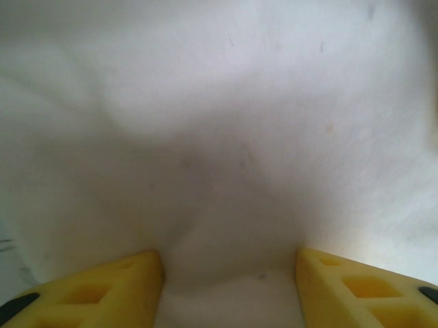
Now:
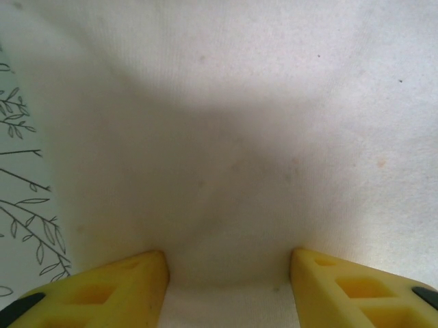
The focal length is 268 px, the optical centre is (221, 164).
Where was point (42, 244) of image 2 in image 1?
out of view
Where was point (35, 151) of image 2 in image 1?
out of view
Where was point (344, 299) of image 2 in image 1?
on the gripper
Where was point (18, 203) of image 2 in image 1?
out of view
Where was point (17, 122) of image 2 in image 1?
out of view
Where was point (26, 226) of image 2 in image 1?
out of view
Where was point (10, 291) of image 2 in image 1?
out of view
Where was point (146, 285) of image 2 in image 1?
on the gripper
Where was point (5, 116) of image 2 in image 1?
out of view
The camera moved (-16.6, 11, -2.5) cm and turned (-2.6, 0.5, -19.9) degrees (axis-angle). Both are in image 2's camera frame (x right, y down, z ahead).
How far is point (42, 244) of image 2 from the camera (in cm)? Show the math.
Same point in image 1: out of view, so can't triangulate
Estimated depth: about 8.8 cm
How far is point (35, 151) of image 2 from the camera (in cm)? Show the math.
Same point in image 1: out of view, so can't triangulate
Estimated depth: about 8.5 cm
